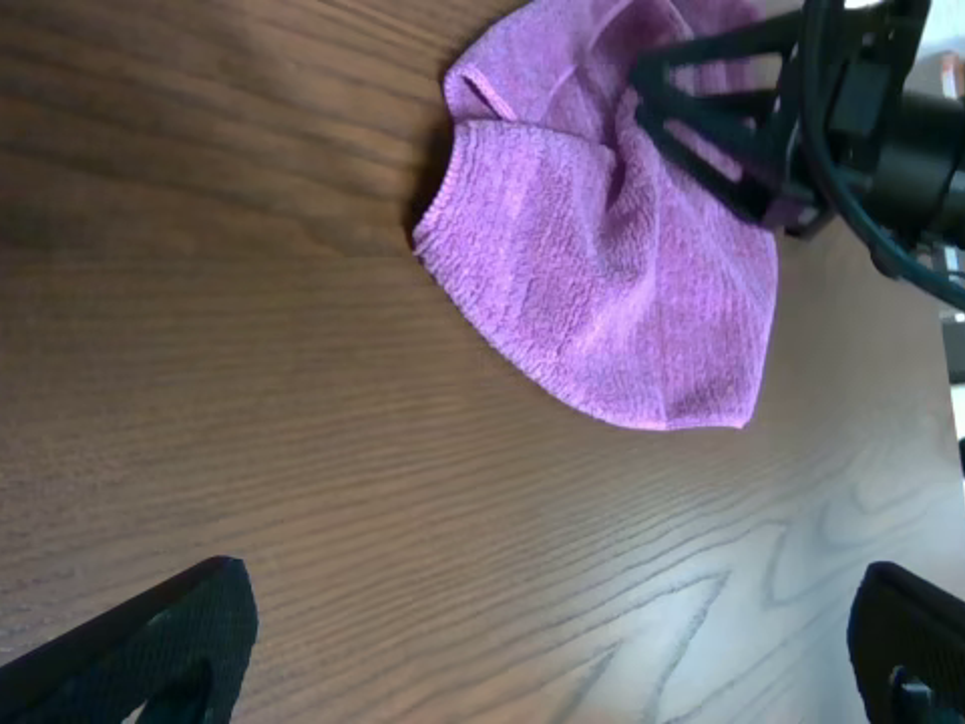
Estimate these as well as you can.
<question>Am I, at my fingertips, closer than 20 in to the cloth @ [606, 272]?
(A) Yes
(B) No</question>
<answer>(A)</answer>
